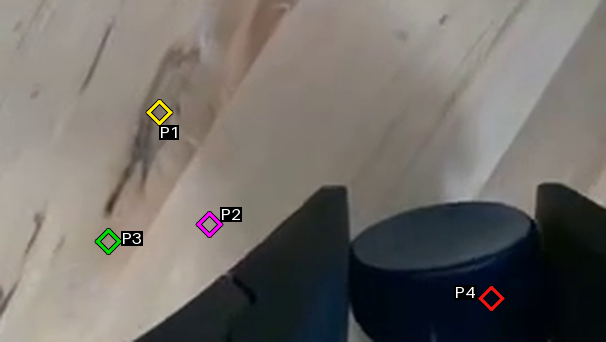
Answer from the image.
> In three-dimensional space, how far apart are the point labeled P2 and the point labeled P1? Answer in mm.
21mm
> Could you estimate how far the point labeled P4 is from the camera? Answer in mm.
86mm
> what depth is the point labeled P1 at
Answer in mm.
122mm
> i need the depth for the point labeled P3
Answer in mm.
126mm
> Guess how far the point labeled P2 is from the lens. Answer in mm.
125mm
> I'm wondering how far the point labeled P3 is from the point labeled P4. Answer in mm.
69mm
